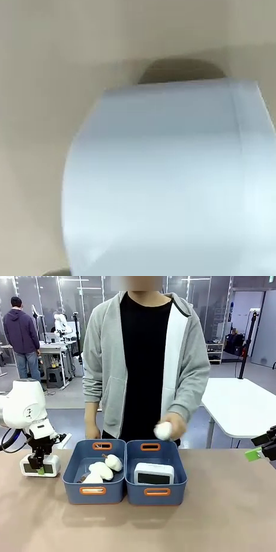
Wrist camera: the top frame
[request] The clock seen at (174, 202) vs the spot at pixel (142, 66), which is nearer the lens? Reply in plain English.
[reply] The clock seen at (174, 202), by the look of it.
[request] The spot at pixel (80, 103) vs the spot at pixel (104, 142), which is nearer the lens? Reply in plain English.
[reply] The spot at pixel (104, 142), by the look of it.
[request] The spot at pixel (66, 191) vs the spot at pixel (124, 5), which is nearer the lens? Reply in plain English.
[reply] The spot at pixel (66, 191), by the look of it.
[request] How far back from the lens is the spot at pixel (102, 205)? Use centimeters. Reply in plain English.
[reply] The depth is 8.7cm.
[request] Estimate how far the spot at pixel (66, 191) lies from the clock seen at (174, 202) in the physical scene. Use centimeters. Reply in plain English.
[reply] Close to 2.3cm.
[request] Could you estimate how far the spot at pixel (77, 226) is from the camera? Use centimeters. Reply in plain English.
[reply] About 8.8cm from the camera.
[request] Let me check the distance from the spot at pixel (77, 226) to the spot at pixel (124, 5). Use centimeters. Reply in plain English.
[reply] Approximately 8.1cm.
